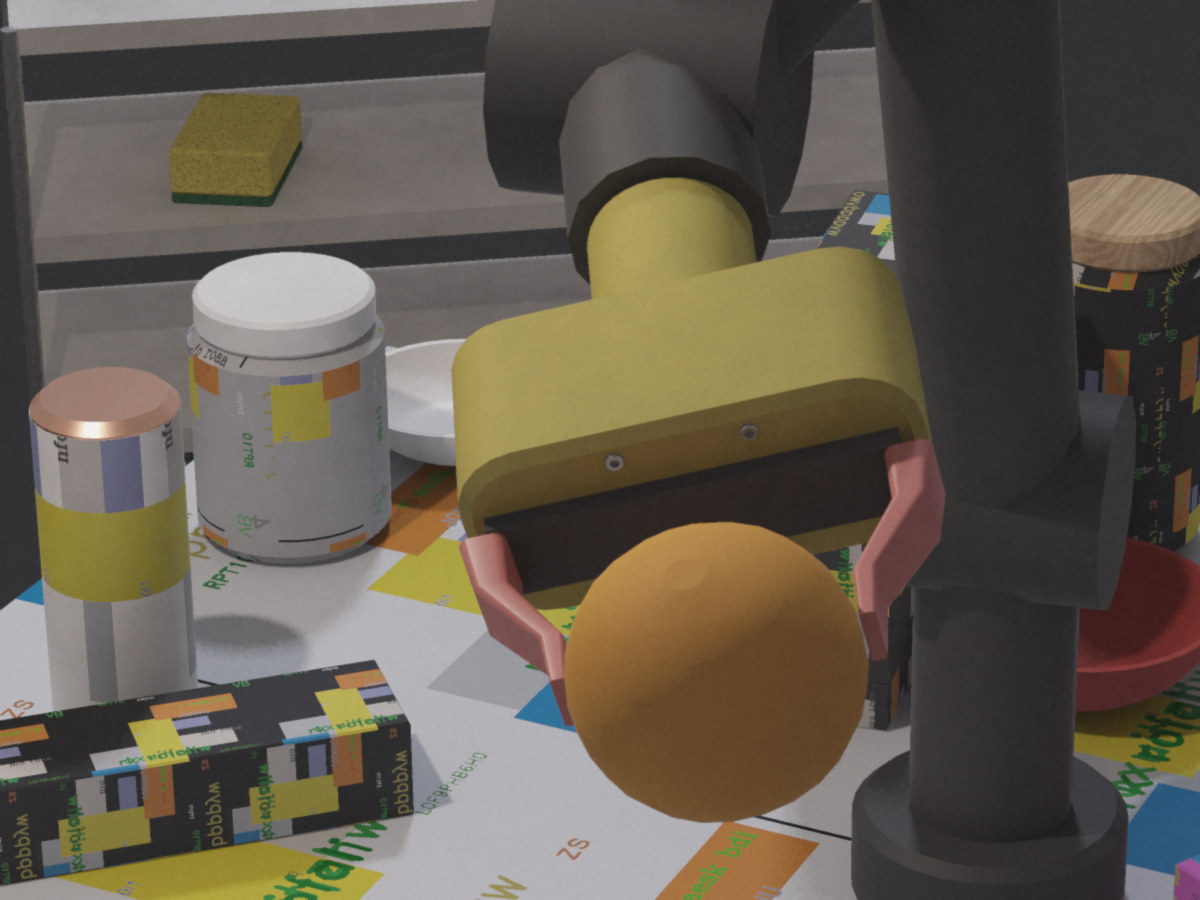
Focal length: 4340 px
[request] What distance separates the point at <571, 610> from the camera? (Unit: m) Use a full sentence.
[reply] The point at <571, 610> lies at roughly 1.66 m from the camera.
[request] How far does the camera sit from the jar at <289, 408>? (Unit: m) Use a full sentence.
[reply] The jar at <289, 408> sits 1.66 m from the camera.
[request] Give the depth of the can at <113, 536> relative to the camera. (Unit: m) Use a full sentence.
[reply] Seen from the camera, the can at <113, 536> lies at a depth of 1.52 m.
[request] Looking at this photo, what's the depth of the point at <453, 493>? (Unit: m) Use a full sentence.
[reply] Looking through the camera, the point at <453, 493> is about 1.75 m away.
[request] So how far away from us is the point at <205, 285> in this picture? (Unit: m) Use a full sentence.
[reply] Looking through the camera, the point at <205, 285> is about 1.68 m away.
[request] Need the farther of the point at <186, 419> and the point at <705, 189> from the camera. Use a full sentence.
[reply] Of the point at <186, 419> and the point at <705, 189>, the one farther from the camera is the point at <186, 419>.
